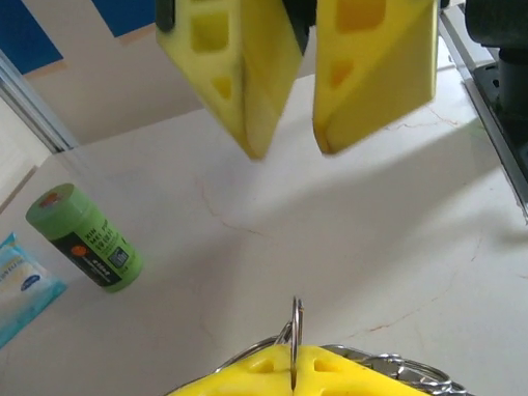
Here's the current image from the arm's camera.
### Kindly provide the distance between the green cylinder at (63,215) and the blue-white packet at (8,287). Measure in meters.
0.187

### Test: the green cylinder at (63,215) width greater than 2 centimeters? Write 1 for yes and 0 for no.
1

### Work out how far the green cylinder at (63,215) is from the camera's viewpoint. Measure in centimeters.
34.7

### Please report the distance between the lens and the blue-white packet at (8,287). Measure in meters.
0.459

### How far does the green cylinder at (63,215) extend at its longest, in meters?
0.114

